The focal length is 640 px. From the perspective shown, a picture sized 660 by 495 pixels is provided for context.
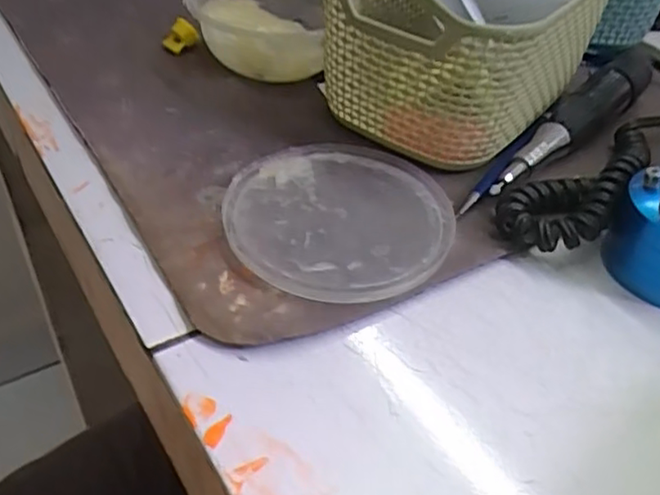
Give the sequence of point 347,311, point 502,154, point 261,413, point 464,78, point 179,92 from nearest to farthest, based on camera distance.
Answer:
point 261,413 → point 347,311 → point 464,78 → point 502,154 → point 179,92

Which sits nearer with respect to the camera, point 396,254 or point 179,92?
point 396,254

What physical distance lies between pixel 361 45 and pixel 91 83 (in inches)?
6.64

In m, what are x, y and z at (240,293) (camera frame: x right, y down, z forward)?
(-0.037, 0.019, 0.265)

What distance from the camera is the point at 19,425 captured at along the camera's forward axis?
1.073m

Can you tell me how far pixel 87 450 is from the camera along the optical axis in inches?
20.50

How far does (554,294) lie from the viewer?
28.3 cm

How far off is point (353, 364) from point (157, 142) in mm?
170

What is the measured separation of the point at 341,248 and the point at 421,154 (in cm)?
7.8

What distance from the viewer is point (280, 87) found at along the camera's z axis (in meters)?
0.392

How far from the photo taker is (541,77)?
0.322 metres

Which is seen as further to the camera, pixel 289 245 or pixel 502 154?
pixel 502 154

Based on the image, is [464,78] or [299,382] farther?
[464,78]

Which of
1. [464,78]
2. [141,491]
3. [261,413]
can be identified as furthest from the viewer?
[141,491]

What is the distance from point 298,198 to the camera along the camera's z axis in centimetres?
30.9

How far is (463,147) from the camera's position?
318 mm

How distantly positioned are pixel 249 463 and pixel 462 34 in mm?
192

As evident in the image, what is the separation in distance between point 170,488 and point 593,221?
386 millimetres

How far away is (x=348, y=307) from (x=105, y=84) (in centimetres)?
22.0

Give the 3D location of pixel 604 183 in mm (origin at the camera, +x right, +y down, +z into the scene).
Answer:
(126, -29, 296)

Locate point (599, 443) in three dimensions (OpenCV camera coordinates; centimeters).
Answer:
(9.5, 6.9, 22.8)

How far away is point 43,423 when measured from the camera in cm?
107.4

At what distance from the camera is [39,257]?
2.239ft
